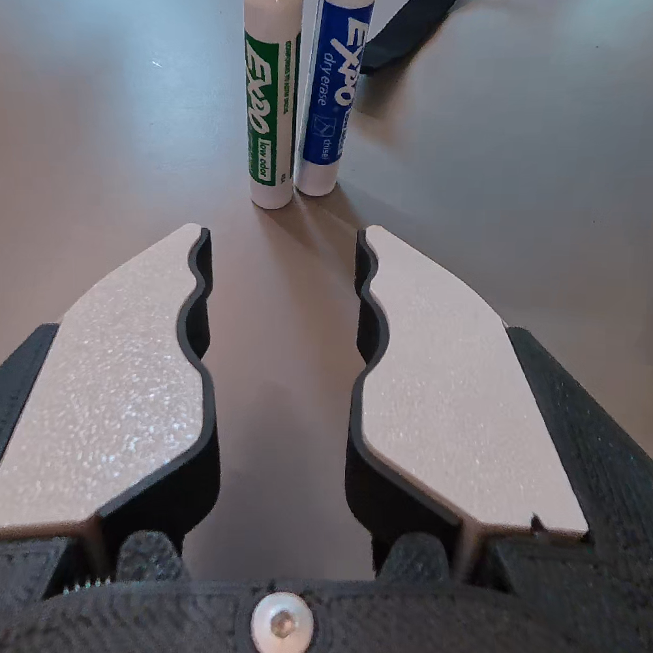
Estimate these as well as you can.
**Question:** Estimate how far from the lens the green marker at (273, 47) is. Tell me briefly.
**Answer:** Roughly 14.2cm from the viewpoint.

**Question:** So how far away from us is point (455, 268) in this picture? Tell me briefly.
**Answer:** About 21.0cm from the camera.

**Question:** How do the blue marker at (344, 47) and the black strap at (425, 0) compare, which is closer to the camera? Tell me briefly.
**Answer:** Should be the blue marker.

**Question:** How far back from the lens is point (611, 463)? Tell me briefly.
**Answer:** 7.6cm, roughly.

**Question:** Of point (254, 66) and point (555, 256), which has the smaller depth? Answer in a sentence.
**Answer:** That's point (254, 66).

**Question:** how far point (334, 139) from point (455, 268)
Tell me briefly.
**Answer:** Best guess: 6.9cm.

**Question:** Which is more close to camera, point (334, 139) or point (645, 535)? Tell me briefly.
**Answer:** point (645, 535)

